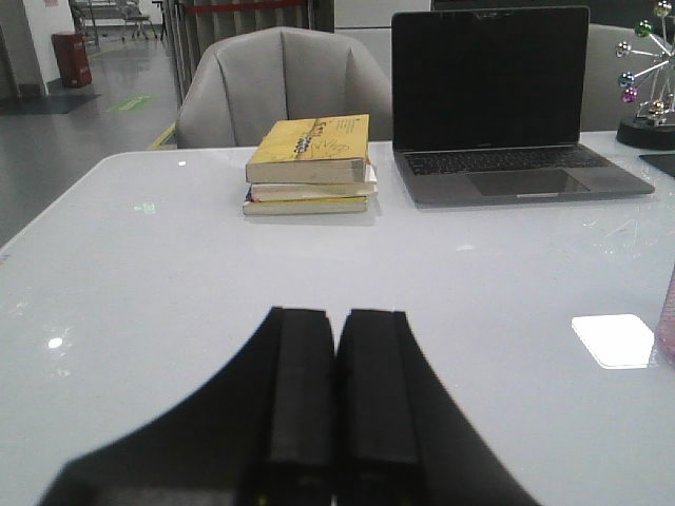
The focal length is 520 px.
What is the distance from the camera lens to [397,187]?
713 millimetres

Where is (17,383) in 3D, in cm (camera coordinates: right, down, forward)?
(-23.6, 11.3, 38.3)

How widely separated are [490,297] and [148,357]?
292 millimetres

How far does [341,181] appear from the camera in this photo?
626 mm

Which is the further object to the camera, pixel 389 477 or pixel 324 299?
pixel 324 299

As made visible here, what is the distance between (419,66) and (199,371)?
58.3cm

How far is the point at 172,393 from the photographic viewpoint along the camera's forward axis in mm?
366

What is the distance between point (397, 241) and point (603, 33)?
80.5cm

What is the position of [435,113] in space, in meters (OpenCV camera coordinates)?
(0.152, -0.182, 0.811)

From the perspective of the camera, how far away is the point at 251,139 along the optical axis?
1160 millimetres

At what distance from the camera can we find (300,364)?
0.312ft

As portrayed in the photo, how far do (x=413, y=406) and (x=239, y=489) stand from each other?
3.2cm

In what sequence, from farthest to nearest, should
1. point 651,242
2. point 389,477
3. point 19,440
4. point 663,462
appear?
1. point 651,242
2. point 19,440
3. point 663,462
4. point 389,477

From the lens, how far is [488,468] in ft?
0.231

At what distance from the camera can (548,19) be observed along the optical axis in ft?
2.561

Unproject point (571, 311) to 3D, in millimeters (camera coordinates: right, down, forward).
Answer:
(196, 69, 438)

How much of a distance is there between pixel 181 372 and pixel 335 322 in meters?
0.128

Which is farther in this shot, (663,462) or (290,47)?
(290,47)

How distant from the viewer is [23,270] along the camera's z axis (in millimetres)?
541

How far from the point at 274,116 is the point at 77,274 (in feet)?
2.372

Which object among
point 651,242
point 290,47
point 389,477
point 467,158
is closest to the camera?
point 389,477

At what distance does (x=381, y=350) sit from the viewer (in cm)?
9.8

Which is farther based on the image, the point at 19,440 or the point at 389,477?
the point at 19,440
